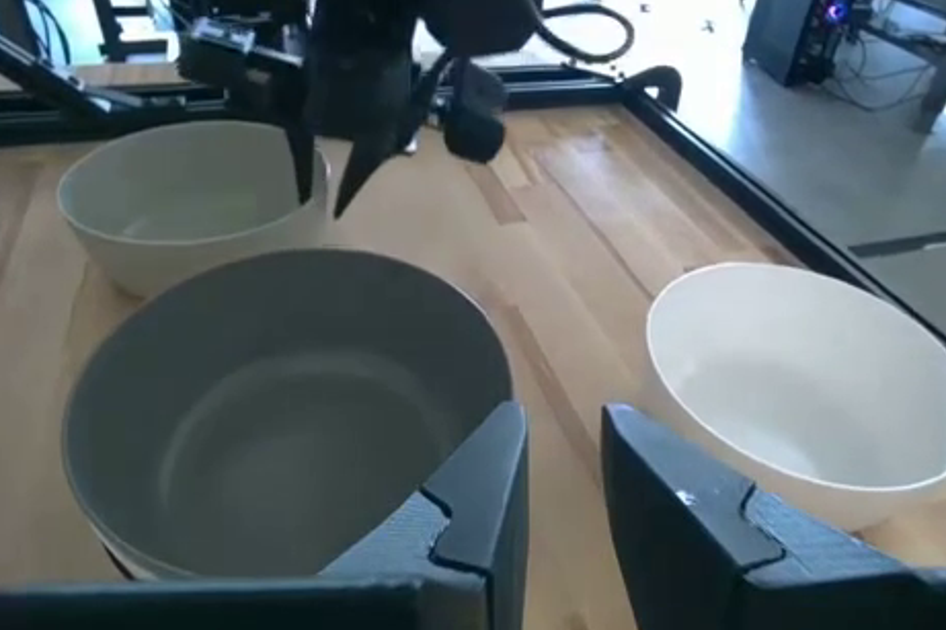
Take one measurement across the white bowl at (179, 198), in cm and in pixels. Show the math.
Real size ≈ 14.0 cm
Edge pixels: (76, 233), (322, 160)
Apparent size = √((322 - 76)² + (233 - 160)²) = 257 px
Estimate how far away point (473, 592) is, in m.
0.043
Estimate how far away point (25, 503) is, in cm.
29.7
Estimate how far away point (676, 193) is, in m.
0.577
